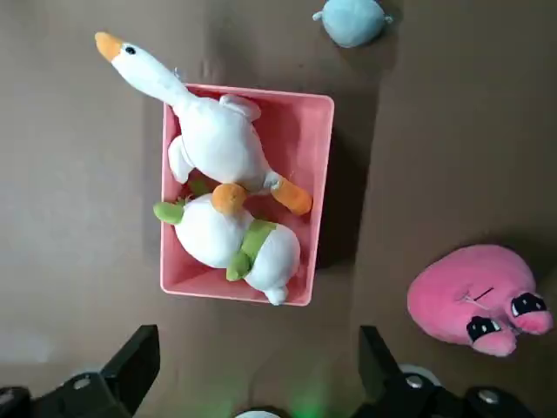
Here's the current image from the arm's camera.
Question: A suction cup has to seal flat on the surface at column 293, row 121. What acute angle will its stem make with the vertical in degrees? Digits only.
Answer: 2

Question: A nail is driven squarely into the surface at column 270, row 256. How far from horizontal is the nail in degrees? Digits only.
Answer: 66

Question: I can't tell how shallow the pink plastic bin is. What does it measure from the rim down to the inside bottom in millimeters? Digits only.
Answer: 95

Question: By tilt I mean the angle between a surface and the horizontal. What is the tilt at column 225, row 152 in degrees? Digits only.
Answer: 26

